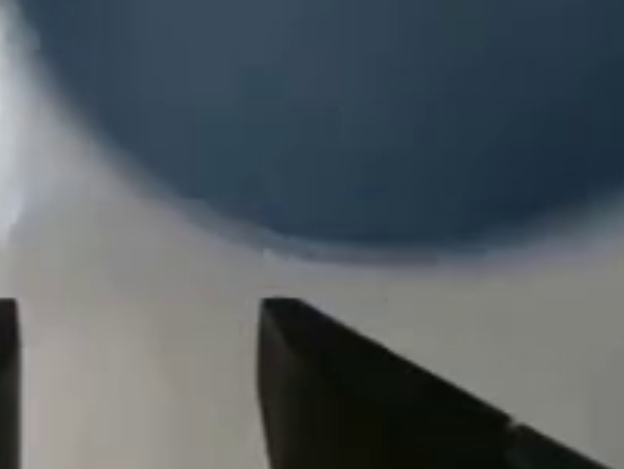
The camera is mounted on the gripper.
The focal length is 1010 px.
Which of the spot at (482, 411) and the spot at (1, 293) is at the greater distance from the camera?
=> the spot at (1, 293)
Can you estimate how far the spot at (520, 85) is from the spot at (482, 411)? Answer in mm.
=> 196 millimetres
Roughly how far is the spot at (293, 144) from the spot at (128, 172) in the actual scene? Answer in mm.
=> 43 millimetres
Distance, the spot at (426, 169) to the spot at (212, 79)? Answer in mm.
=> 58 millimetres
